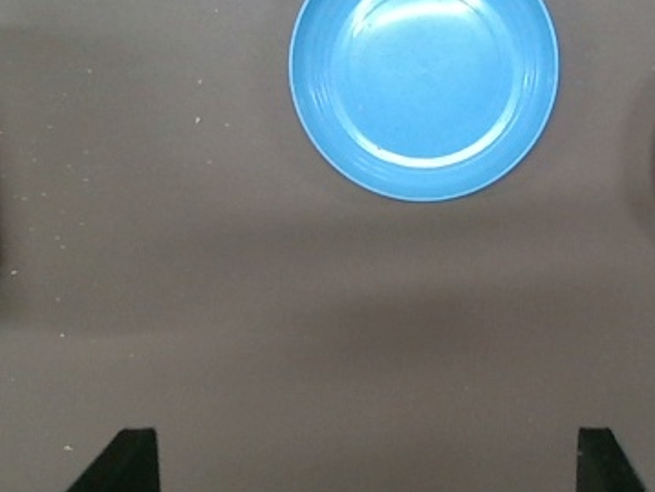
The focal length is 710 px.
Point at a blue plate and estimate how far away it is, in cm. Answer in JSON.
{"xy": [423, 64], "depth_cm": 54.1}
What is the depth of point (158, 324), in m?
0.581
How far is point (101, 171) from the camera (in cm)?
56.0
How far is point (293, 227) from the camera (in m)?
0.569
